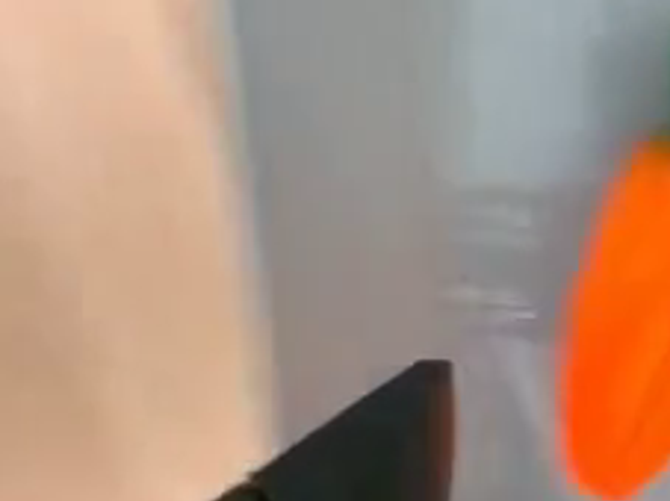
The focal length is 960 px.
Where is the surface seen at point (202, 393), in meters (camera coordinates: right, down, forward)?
(-0.028, 0.032, 0.229)

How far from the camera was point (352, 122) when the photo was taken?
8.13 inches

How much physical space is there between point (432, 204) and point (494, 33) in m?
0.04

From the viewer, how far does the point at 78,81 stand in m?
0.23

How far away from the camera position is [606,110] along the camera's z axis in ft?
0.61

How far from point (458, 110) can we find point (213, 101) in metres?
0.06

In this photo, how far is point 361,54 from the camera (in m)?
0.20

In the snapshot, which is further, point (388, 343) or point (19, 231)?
point (19, 231)

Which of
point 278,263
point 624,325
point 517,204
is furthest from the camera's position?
point 278,263

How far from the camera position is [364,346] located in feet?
0.70

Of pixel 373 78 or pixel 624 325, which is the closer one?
pixel 624 325

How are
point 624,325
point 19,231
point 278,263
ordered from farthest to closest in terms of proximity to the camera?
point 19,231 → point 278,263 → point 624,325

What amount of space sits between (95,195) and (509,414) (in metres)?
0.10

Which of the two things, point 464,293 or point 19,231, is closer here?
point 464,293

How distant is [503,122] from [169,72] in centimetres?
7.6

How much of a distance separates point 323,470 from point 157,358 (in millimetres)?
157

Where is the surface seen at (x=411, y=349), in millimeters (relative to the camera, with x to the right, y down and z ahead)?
(17, 21, 209)

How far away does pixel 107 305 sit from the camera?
23.5 centimetres

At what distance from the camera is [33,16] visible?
232 millimetres

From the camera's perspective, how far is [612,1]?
18.2 cm

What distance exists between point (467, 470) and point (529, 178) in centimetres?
6.5

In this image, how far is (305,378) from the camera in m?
0.22

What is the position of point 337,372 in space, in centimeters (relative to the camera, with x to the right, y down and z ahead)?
(0.2, 2.7, 21.6)
